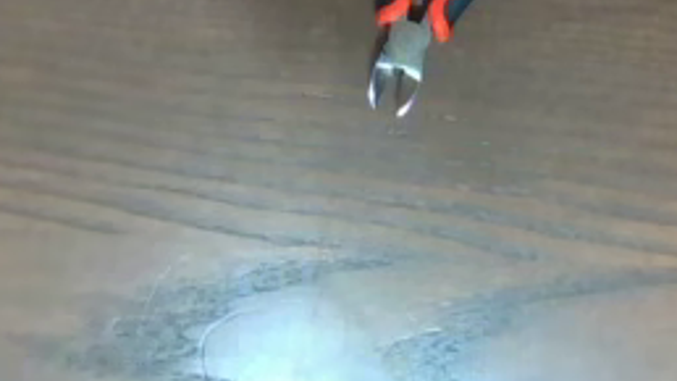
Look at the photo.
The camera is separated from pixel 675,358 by 28cm.
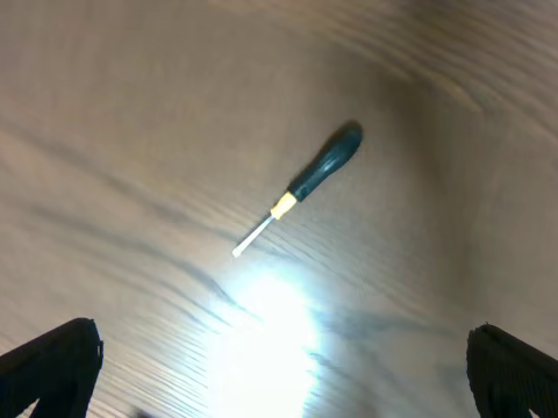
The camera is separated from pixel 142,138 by 35cm.
